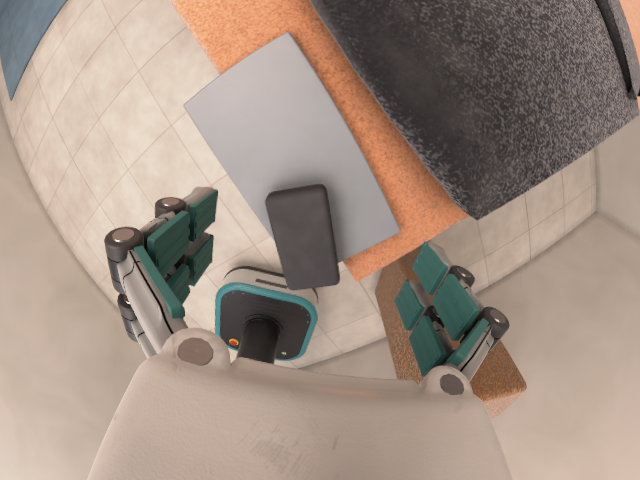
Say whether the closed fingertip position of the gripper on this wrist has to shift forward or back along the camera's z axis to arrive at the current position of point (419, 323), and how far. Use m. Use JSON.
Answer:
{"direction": "back", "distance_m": 0.021}

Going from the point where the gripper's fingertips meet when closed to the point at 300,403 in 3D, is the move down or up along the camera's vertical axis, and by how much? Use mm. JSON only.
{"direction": "down", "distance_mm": 23}

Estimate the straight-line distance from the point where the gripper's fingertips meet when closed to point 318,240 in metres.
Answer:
0.15

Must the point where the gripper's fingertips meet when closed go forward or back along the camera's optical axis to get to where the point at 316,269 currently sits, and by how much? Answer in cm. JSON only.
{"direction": "forward", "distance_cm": 16.5}

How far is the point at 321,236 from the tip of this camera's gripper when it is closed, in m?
0.14

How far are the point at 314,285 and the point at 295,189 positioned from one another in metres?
0.12

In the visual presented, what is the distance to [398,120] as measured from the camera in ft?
0.75

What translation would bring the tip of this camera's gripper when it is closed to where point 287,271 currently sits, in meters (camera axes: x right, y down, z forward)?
(-0.037, 0.032, 0.166)

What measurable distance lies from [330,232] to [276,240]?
6.3 cm

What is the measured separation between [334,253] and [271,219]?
0.276 ft

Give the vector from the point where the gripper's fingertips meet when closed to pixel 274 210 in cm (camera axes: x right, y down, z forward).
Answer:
(-4.7, -3.9, 13.0)

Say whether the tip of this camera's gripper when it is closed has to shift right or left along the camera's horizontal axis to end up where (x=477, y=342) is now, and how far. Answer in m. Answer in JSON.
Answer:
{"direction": "right", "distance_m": 0.056}

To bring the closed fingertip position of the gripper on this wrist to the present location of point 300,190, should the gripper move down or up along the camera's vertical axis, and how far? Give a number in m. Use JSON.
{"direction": "up", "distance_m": 0.060}

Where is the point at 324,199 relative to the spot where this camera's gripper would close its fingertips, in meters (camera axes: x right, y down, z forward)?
(0.007, -0.050, 0.126)

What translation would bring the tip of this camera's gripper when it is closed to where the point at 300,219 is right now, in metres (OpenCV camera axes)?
(-0.019, -0.029, 0.135)

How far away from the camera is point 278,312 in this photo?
1.08 m

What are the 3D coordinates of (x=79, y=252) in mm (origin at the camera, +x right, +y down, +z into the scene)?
(-1583, 82, 1184)

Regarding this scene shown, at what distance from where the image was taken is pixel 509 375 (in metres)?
0.50

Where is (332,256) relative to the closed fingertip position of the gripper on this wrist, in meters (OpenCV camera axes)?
(0.017, 0.013, 0.157)

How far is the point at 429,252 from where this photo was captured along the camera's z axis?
13.7cm
